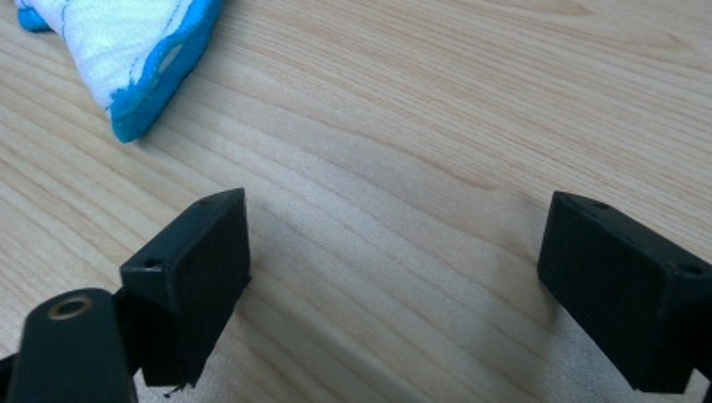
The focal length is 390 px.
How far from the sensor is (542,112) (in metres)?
0.126

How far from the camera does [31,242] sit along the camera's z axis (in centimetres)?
10.6

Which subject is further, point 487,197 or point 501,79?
point 501,79

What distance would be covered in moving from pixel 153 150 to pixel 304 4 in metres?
0.082

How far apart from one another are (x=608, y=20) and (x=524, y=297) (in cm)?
11.9

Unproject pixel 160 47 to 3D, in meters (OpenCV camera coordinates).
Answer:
(-0.059, -0.047, 0.116)

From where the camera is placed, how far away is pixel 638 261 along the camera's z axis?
2.46 inches

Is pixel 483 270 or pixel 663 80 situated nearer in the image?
pixel 483 270

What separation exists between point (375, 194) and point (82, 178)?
0.088 metres

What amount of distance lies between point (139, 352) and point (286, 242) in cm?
4.7

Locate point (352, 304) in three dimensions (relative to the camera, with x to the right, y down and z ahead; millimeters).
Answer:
(-1, 26, 98)

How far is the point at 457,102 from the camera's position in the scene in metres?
0.129

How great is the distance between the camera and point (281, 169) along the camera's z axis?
11.6 cm

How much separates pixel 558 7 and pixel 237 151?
0.136 metres

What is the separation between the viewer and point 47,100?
130mm

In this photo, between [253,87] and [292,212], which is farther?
[253,87]

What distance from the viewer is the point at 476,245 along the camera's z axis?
0.105 metres

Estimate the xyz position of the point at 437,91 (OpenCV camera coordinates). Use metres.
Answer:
(0.028, -0.037, 0.130)

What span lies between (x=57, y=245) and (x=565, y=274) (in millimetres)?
129

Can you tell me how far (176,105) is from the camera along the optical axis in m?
0.128

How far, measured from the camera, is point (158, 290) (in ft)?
0.201
